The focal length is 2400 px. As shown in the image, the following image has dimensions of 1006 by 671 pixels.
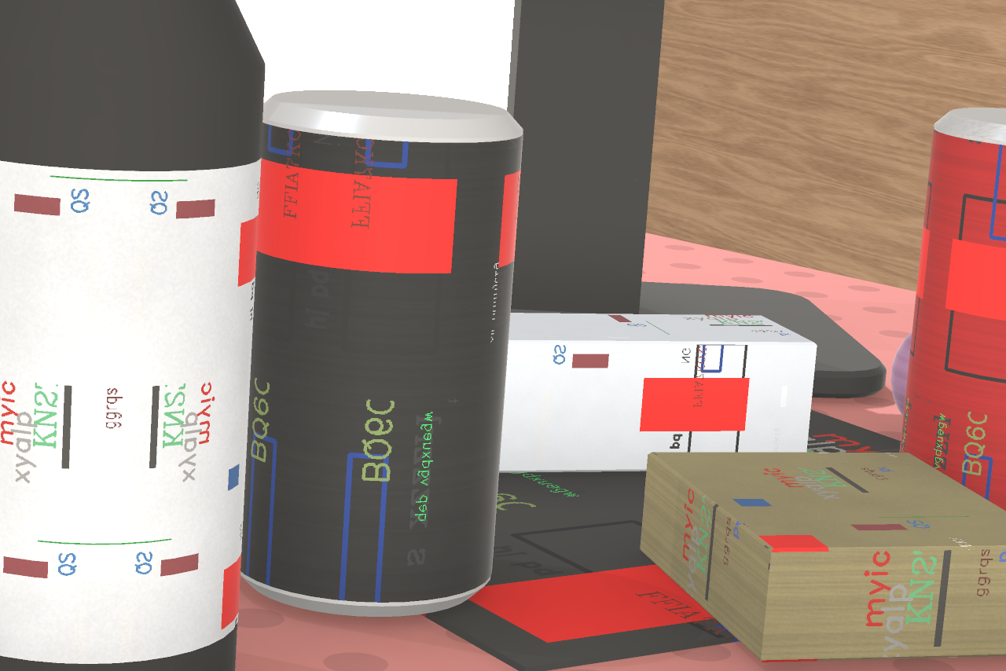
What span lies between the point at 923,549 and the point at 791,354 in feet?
0.59

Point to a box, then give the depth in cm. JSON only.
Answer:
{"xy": [831, 553], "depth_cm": 57.0}

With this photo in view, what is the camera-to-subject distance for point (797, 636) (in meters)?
0.57

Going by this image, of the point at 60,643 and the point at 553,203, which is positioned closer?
the point at 60,643

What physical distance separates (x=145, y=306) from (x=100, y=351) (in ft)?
0.04

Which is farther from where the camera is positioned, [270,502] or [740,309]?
[740,309]

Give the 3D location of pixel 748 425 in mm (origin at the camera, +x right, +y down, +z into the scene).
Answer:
(77, 28, 751)

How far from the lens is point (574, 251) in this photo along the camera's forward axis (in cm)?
93.8

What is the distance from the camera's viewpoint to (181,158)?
485 mm

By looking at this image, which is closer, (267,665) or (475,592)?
(267,665)

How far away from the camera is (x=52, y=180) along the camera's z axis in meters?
0.48

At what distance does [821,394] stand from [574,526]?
0.698 ft

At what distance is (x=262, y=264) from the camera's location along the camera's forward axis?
1.900ft

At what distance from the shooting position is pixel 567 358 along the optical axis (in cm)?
72.8

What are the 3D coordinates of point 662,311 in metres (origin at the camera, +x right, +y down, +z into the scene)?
(0.063, -0.010, 0.957)

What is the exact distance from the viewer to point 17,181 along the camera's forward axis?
48.1 cm

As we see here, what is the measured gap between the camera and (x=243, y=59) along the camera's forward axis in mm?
497

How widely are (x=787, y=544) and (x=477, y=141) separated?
121mm
